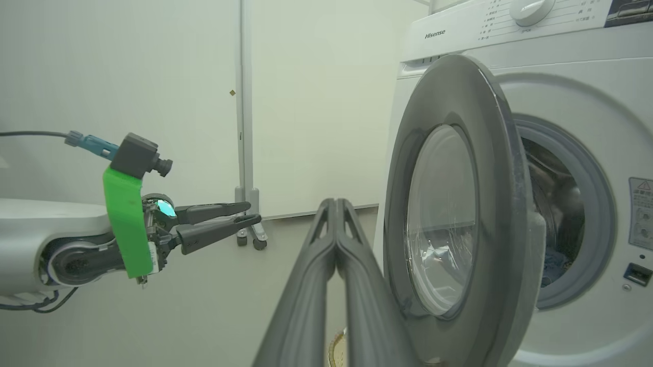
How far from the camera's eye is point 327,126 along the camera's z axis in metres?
1.239

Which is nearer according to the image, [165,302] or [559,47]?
[559,47]

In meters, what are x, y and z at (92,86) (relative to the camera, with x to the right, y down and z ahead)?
(-0.845, -0.419, 0.874)

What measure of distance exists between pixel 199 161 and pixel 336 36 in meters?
0.857

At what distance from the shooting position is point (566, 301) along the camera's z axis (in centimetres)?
32.0

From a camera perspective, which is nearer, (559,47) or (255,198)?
(559,47)

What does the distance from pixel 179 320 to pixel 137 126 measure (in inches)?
31.32

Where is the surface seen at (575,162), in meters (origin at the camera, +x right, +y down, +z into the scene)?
(0.311, -0.049, 0.297)

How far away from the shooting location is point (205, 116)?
3.578 ft

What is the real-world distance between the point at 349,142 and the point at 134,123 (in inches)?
37.58

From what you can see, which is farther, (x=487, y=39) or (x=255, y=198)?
(x=255, y=198)

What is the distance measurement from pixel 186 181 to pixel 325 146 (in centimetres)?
67.0

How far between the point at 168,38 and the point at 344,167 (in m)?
0.922

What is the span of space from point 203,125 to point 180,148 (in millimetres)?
144

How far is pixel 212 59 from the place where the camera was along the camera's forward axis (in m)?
1.045

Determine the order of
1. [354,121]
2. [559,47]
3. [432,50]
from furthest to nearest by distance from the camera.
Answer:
[354,121]
[432,50]
[559,47]

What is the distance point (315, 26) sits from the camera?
3.651ft

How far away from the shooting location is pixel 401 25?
1.244 meters

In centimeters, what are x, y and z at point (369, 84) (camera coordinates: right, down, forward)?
(22.6, -59.6, 126.0)

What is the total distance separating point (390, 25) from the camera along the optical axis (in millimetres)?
1231

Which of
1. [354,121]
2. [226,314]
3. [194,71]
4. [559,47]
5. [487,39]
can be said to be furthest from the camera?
[354,121]

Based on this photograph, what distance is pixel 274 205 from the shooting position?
1244 millimetres

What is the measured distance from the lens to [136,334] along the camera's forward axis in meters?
0.707
